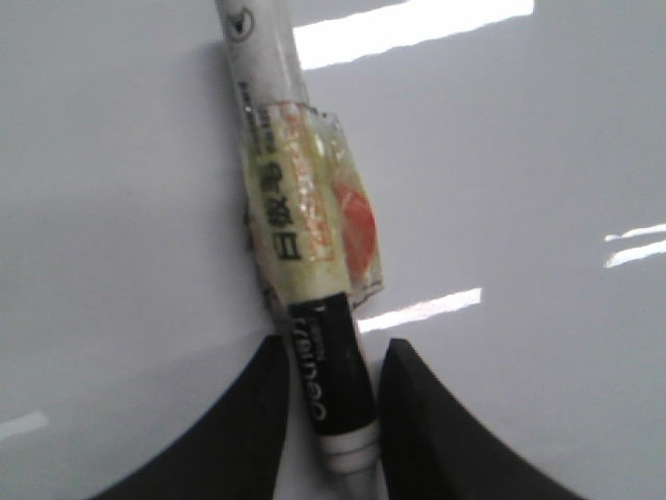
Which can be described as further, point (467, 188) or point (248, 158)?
point (467, 188)

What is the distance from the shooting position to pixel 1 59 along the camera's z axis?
121 millimetres

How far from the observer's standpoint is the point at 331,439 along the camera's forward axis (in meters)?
0.101

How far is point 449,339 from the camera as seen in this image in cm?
12.6

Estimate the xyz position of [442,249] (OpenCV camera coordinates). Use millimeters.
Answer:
(27, 5, 128)

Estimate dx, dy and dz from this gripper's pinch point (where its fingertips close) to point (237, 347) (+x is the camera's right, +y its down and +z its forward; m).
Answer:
(-0.022, -0.005, 0.004)

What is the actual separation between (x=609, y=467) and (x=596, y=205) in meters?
0.065

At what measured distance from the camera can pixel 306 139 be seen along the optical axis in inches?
3.94

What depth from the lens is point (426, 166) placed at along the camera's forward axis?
0.427ft

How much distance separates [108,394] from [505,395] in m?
0.093

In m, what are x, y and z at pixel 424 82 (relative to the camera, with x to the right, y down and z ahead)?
(0.023, -0.038, 0.132)

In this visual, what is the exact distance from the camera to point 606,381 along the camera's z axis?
13.0 centimetres

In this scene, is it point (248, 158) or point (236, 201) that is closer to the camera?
point (248, 158)

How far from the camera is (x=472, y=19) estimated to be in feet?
0.445

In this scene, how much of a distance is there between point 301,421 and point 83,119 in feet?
0.286

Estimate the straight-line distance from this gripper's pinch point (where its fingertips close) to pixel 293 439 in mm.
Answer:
18

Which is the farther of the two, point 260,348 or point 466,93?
point 466,93

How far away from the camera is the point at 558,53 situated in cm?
13.7

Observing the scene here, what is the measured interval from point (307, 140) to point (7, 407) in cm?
8.8

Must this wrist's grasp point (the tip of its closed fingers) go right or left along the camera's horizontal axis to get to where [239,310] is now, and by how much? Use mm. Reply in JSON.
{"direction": "left", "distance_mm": 22}

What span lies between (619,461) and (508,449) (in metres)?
0.076

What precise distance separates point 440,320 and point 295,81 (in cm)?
6.7

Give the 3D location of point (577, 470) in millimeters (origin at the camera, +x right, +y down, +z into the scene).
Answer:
(60, 59, 127)

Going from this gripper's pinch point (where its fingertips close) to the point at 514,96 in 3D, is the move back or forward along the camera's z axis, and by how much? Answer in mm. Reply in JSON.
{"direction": "forward", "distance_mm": 18}

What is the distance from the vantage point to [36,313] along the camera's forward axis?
116mm
